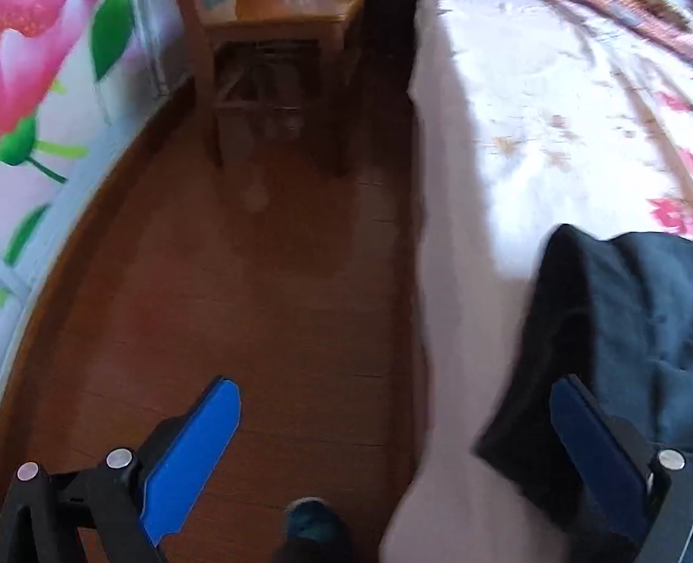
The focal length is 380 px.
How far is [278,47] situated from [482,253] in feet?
3.61

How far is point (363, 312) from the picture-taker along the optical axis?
81.1 cm

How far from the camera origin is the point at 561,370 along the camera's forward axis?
0.14m

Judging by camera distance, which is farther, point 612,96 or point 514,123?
point 612,96

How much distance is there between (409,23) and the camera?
3.636 ft

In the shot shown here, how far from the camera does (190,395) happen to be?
0.70 metres

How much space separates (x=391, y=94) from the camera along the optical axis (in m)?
1.32

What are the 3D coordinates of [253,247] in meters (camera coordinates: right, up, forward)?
(-0.229, 0.081, 0.907)

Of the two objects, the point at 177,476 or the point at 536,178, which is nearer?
the point at 177,476

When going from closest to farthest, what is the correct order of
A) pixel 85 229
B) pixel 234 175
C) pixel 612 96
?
pixel 612 96 → pixel 85 229 → pixel 234 175

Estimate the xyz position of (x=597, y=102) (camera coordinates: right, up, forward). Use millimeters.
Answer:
(318, 234, 372)

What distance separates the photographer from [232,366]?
0.74 metres

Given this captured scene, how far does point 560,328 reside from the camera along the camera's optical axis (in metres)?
0.15

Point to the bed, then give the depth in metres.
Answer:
(548,107), 0.348 metres

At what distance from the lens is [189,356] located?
0.75 meters

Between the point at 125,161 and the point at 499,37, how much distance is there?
39.39 inches

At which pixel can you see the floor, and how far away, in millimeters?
[208,261], 883 millimeters

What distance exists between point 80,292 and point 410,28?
52.78 inches

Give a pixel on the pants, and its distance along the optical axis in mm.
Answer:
(671, 329), 132 mm

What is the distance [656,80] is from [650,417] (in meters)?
0.79
